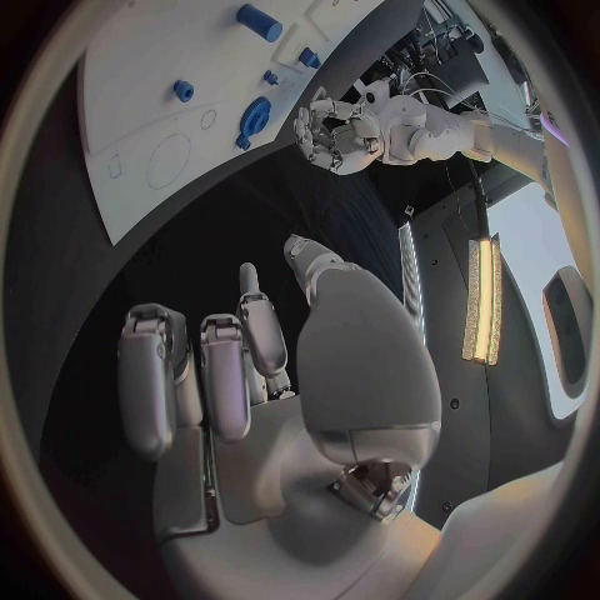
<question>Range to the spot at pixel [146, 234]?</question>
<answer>0.204 m.</answer>
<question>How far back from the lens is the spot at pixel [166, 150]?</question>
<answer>0.125 m.</answer>
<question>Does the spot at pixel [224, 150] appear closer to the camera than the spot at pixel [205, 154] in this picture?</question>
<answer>Nope.</answer>
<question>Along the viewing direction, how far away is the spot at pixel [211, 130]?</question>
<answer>0.163 m.</answer>
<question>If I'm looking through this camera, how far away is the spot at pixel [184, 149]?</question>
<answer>0.147 m.</answer>
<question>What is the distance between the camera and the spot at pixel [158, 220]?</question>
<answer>0.212 m.</answer>
